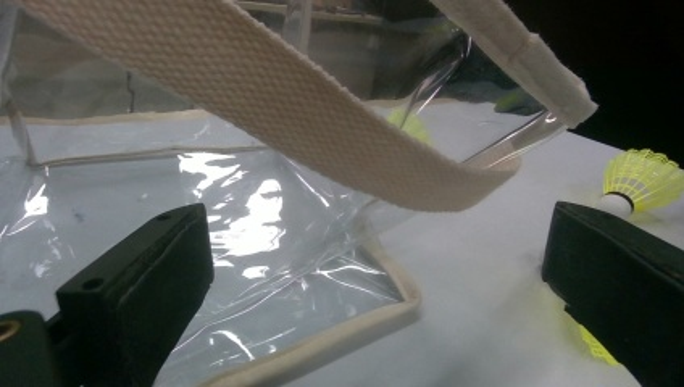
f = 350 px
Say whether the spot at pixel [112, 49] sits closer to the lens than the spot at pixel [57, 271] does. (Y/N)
Y
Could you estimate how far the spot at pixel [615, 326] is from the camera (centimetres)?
I'd say 7.2 centimeters.
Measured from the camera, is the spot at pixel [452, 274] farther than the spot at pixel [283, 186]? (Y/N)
N
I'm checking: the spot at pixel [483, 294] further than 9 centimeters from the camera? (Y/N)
Y
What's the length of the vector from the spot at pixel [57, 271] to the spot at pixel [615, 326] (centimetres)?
Somewhere around 24.2 centimeters.
